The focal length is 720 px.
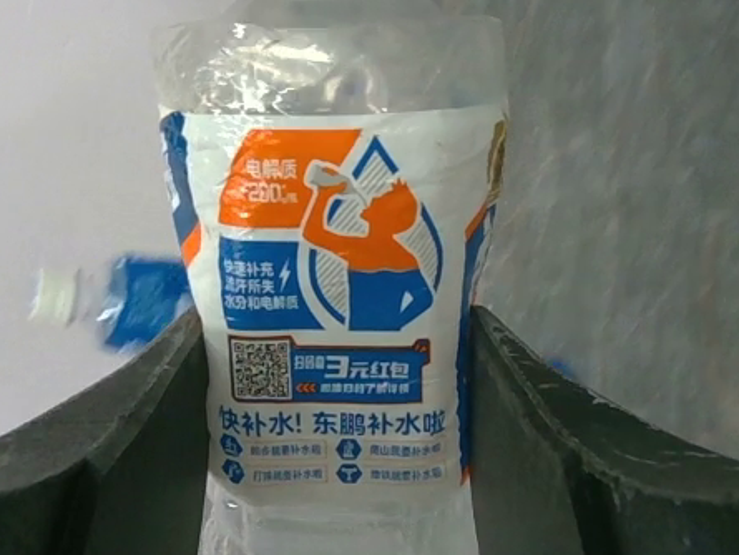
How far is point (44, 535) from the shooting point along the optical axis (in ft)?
0.19

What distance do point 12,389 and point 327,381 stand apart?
70.6 cm

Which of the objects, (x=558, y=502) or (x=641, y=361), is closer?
(x=558, y=502)

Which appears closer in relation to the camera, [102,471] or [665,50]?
[102,471]

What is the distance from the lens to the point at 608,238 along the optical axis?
1.028 feet

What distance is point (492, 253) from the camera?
15.04 inches

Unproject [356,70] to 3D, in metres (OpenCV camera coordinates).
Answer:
(-0.002, -0.032, 0.111)

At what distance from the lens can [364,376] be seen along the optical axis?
0.12 meters

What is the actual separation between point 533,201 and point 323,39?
262 mm

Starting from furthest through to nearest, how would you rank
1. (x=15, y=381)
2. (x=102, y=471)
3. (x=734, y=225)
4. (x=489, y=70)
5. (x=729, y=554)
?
1. (x=15, y=381)
2. (x=734, y=225)
3. (x=489, y=70)
4. (x=102, y=471)
5. (x=729, y=554)

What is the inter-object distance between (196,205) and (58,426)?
0.140 ft

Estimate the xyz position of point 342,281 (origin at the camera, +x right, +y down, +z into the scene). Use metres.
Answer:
(-0.004, 0.001, 0.116)

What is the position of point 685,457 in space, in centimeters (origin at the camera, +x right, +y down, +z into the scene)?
(3.3, 1.9, 7.7)

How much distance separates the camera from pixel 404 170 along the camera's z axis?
0.11 m

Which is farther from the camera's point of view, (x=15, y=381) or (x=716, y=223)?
(x=15, y=381)

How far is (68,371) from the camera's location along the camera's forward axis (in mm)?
742

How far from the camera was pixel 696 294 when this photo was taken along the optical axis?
10.74 inches

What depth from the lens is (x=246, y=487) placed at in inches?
5.15

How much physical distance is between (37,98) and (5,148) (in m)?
0.06

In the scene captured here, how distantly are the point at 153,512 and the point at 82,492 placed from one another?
25 millimetres

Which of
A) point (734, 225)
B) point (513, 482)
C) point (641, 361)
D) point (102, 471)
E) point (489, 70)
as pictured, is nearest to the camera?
point (102, 471)

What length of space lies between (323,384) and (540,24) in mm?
300

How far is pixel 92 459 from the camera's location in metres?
0.07
